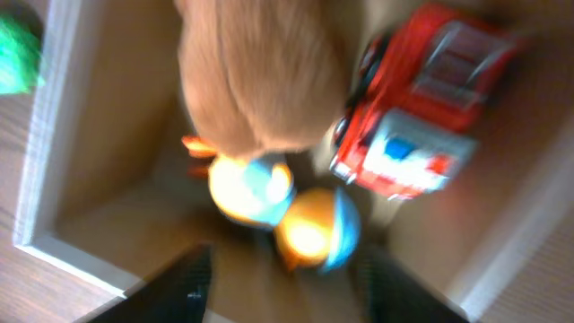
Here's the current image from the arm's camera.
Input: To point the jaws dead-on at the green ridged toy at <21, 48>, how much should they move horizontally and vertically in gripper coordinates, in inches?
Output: 7.2 inches to the left; 2.3 inches up
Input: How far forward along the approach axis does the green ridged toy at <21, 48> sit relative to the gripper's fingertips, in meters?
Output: 0.141 meters
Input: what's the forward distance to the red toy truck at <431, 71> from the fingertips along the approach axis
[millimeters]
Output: 67 millimeters
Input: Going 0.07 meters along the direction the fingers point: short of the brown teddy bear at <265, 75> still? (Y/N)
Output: N
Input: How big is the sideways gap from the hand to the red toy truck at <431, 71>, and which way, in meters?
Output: 0.068 meters to the right
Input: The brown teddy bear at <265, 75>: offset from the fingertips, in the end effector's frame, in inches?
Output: 0.3 inches to the left; 2.1 inches up; 2.2 inches forward
